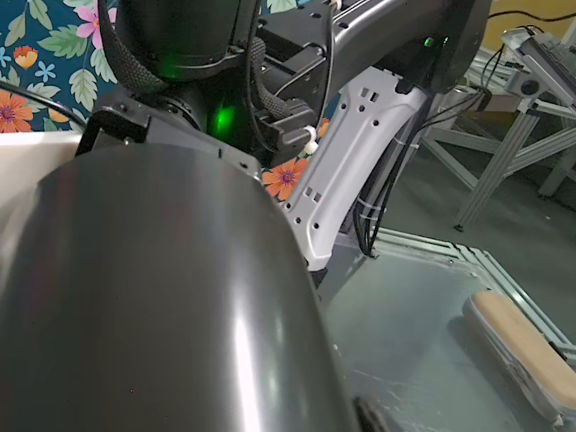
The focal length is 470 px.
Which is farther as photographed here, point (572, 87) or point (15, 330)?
point (572, 87)

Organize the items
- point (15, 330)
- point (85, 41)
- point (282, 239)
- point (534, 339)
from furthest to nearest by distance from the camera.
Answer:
point (534, 339), point (85, 41), point (282, 239), point (15, 330)

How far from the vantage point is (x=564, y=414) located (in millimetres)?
724

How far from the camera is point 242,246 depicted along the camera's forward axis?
0.09m

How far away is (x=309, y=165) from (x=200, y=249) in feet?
1.33

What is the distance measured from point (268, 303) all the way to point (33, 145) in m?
0.11

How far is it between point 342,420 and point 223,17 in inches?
6.57

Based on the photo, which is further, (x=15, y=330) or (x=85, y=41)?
(x=85, y=41)

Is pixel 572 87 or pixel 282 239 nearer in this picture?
pixel 282 239

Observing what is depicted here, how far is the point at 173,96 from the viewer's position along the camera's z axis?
211 millimetres

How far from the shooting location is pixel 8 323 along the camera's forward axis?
69mm

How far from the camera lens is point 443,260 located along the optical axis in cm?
99.6

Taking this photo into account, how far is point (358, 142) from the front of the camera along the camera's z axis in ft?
1.52

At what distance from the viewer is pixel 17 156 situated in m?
0.15

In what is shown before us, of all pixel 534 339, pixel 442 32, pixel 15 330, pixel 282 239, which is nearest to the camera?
pixel 15 330

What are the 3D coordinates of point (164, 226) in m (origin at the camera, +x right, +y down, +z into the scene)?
(-0.023, 0.002, 0.086)

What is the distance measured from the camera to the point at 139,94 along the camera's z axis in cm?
21.0

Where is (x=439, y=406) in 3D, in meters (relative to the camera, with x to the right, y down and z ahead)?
(0.164, 0.208, 0.674)

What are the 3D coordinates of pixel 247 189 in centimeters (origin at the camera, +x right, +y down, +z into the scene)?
(-1.0, -0.5, 10.8)

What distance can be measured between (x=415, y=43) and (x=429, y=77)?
3.1 centimetres

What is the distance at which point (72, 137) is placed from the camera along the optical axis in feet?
0.52

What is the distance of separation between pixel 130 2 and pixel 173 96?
44 mm

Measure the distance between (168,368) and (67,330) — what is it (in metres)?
0.02
